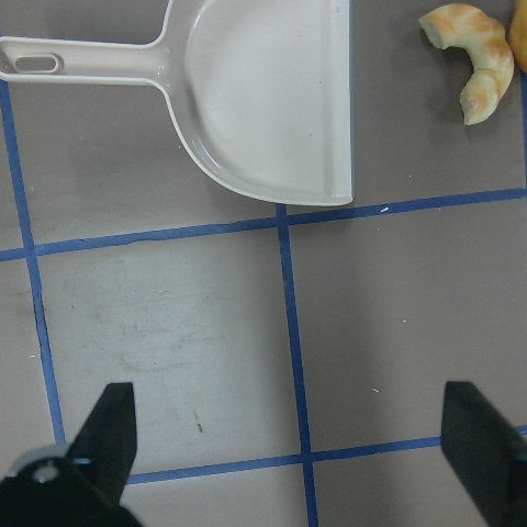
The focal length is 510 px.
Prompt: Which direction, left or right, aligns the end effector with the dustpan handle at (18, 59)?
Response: Left

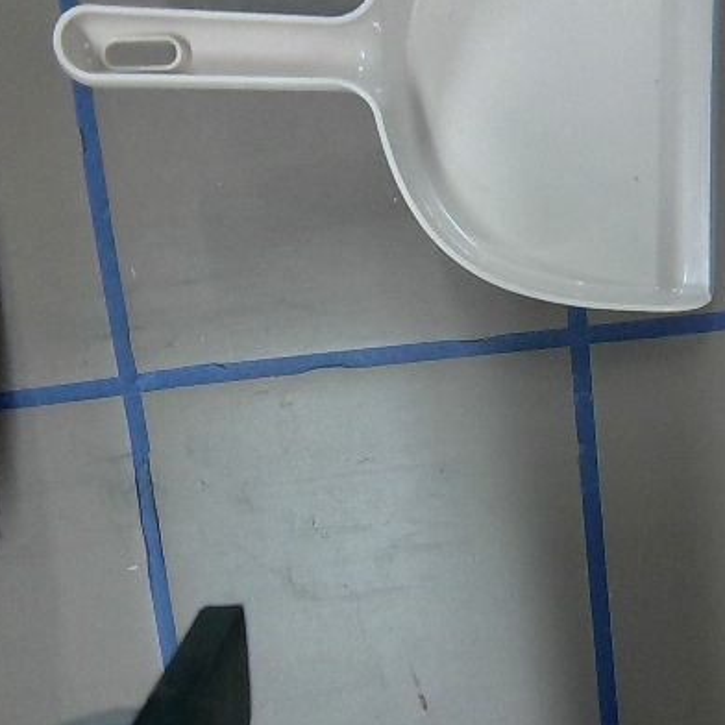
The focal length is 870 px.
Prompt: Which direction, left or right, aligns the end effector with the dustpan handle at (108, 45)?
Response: Left

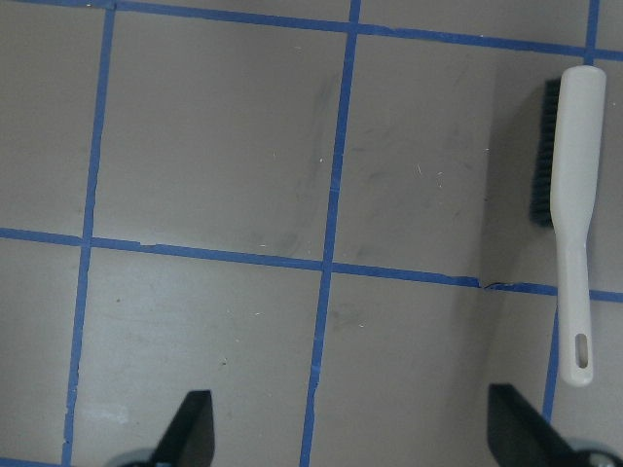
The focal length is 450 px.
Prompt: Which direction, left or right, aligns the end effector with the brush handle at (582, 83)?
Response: Right

